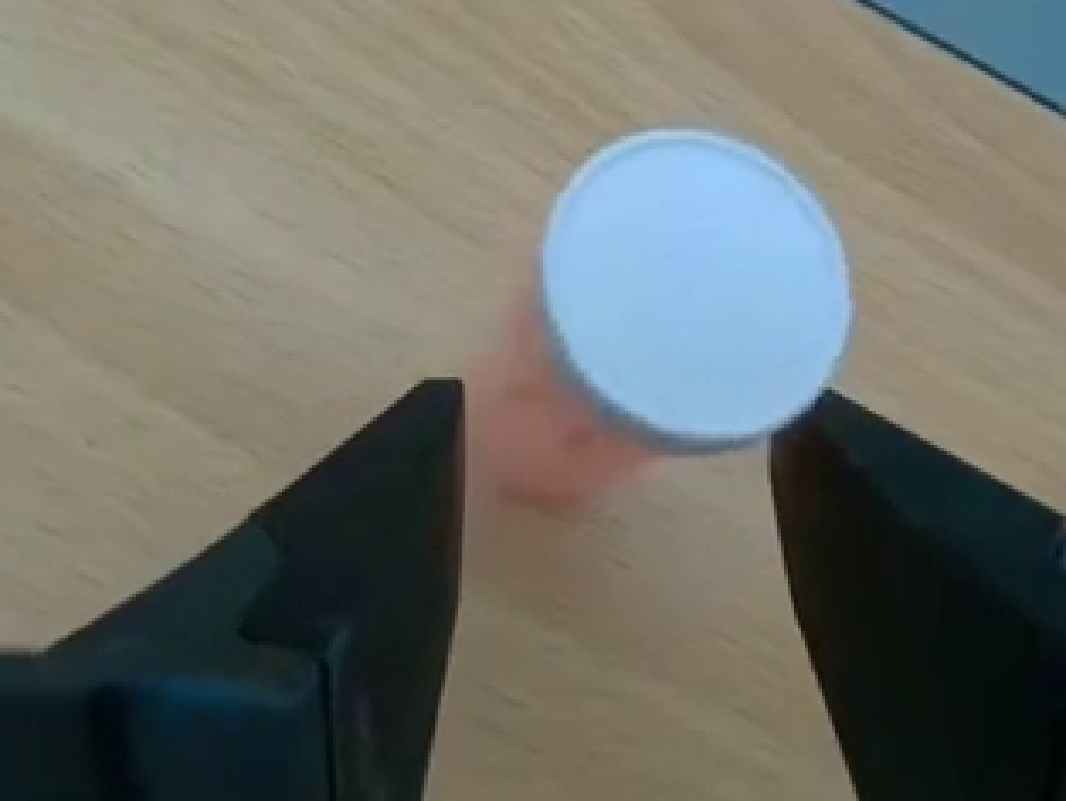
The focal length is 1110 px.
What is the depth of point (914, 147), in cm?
16.9
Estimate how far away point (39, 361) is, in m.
0.136
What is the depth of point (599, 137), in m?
0.160
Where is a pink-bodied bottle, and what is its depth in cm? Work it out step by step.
Location: (670, 344)
Edges: (536, 274), (807, 407)
Size in the image = sqrt((807 - 536)**2 + (407 - 274)**2) = 302 px
Actual size ~ 2.3 cm
Distance = focal length * actual size / size in the image = 1110 * 2.3 / 302 = 8.5 cm
